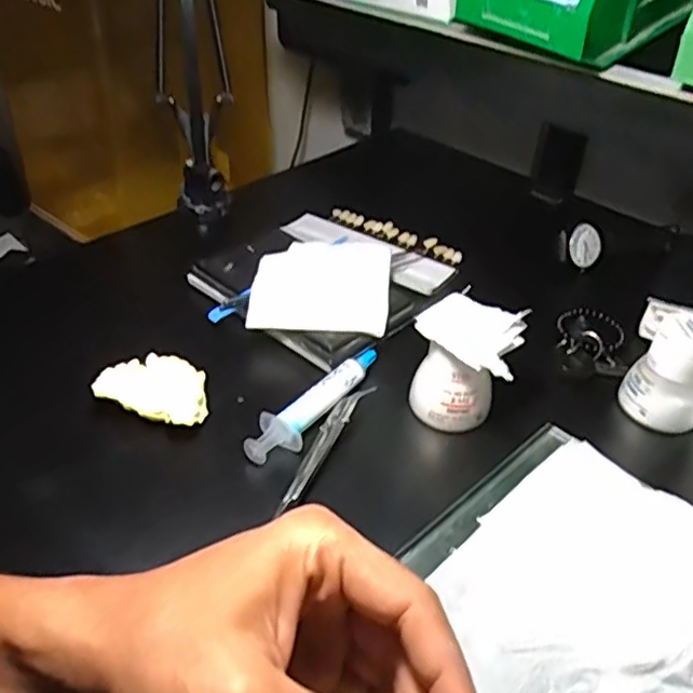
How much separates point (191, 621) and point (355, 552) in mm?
56

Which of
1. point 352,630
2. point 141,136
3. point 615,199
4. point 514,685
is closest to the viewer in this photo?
point 352,630

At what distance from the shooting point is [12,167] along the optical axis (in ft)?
3.232

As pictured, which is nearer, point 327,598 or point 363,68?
point 327,598

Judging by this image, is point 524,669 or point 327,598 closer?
point 327,598

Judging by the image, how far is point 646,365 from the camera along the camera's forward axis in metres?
0.425

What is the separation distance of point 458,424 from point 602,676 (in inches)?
6.41

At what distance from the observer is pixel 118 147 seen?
2.734 ft

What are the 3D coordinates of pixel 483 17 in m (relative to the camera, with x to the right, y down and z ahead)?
(0.086, -0.207, 0.422)

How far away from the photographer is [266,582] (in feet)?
0.709

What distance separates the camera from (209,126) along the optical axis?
557mm

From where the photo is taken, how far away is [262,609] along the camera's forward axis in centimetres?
21.2

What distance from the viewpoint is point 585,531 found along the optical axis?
345 mm

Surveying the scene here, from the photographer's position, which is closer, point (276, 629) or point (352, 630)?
point (276, 629)

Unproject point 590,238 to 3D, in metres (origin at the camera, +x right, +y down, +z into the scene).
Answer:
(0.204, -0.091, 0.559)

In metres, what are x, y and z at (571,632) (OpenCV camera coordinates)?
(0.100, 0.127, 0.297)

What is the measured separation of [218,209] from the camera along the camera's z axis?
1.997 ft

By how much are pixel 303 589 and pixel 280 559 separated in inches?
0.48

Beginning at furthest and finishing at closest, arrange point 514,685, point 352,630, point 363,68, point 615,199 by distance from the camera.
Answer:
1. point 363,68
2. point 615,199
3. point 514,685
4. point 352,630

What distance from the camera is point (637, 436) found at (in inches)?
17.74

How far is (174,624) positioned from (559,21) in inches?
14.48

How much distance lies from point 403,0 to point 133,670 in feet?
1.512

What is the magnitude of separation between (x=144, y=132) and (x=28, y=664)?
72.5 cm
